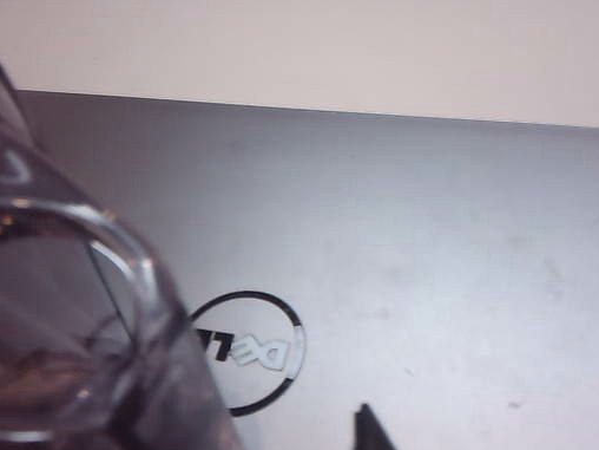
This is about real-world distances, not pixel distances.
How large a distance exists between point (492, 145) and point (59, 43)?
0.878 feet

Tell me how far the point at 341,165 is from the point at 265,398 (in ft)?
0.308

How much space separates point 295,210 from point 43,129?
12.7cm

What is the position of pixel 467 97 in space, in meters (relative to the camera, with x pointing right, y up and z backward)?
(0.082, 0.062, -0.256)

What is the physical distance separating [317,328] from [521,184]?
0.300ft

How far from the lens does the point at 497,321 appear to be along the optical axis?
6.19 inches

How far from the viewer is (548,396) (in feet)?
0.465

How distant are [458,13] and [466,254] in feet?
0.624

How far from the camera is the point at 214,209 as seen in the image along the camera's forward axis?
0.656 ft

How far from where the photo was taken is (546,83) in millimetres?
256

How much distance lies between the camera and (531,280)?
0.540 feet

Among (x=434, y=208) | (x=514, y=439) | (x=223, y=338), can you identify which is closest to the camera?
(x=514, y=439)

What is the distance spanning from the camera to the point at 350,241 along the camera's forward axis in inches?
7.21

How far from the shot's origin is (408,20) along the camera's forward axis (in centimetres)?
30.7

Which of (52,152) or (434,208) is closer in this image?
(434,208)

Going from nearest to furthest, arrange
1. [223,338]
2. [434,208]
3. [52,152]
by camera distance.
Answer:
[223,338] → [434,208] → [52,152]

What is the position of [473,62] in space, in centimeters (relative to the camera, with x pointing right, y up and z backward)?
(9.0, 8.5, -27.4)

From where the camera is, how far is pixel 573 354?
5.82 inches

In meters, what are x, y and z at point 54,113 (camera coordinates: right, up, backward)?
(-0.111, 0.050, -0.250)

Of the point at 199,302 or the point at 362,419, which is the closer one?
the point at 362,419

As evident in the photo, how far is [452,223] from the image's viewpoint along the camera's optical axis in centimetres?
18.3

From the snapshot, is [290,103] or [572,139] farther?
[290,103]

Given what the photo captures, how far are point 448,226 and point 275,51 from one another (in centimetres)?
16.8
